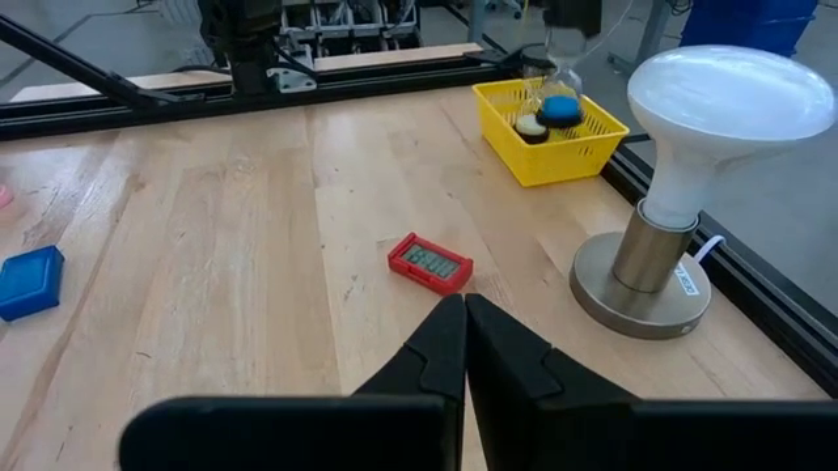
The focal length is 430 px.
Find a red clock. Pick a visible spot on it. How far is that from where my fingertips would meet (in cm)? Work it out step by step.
Where the fingertips would meet: pixel (461, 309), depth ≈ 10.9 cm
Red clock: pixel (420, 261), depth ≈ 34.5 cm
Ahead = object depth - fingertip depth = 34.5 - 10.9 = 23.6 cm
Right of the fingertips ≈ -1.0 cm
Down from the fingertips ≈ 0.1 cm
Straight-line distance = sqrt(ahead^2 + right^2 + down^2) = sqrt(23.6^2 + (-1.0)^2 + 0.1^2) = 23.6 cm
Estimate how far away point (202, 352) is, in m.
0.30
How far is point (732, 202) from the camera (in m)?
1.87
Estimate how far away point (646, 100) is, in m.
0.22
